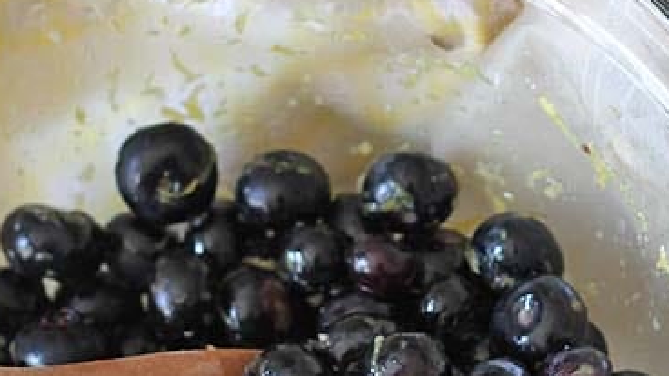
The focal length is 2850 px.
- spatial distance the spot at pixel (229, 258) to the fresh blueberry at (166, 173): 18 mm
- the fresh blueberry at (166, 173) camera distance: 454 mm
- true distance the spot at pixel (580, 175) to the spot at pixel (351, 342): 53 mm
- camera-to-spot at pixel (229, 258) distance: 460 mm
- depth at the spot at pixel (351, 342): 437 mm
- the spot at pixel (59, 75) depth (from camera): 477 mm
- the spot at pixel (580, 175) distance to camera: 466 mm
